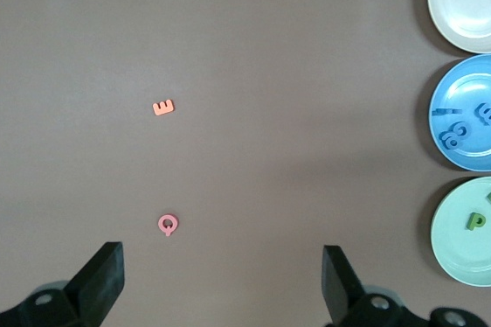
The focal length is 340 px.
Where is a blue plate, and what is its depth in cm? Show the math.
Location: (475, 103)
Edges: (475, 56), (475, 170)
Apparent size = 170 - 56 = 114 px
Real size ≈ 19.2 cm
Depth = focal length × real size / apparent size = 340 × 19.2 / 114 = 57.3 cm
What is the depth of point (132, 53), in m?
0.57
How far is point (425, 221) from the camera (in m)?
0.61
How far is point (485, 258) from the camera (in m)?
0.61
